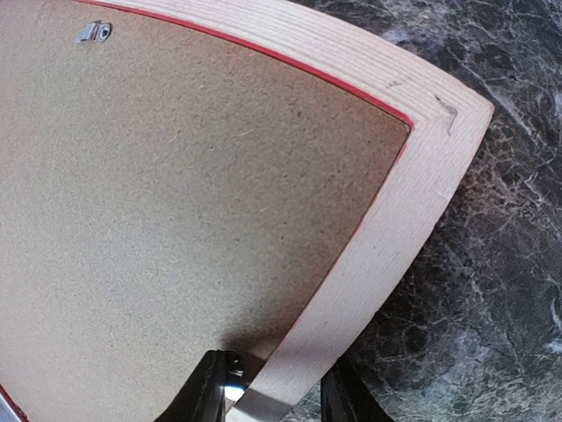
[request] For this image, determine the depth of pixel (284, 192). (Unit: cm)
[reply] 8.7
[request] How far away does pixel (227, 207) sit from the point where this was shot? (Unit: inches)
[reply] 3.6
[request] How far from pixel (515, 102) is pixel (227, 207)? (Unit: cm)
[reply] 9.7
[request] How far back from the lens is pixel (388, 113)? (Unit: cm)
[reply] 7.6
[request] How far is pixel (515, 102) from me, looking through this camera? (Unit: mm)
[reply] 67
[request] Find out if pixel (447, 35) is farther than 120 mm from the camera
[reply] no
